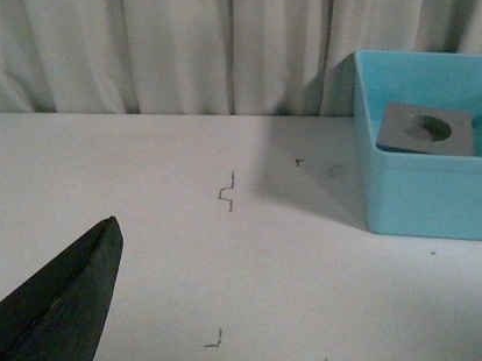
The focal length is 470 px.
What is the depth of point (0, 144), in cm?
59.9
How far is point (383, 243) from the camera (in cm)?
45.2
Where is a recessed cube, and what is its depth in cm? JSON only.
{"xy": [417, 129], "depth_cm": 48.4}
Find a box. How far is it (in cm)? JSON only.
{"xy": [461, 197], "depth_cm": 42.2}
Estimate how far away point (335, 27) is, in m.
0.570
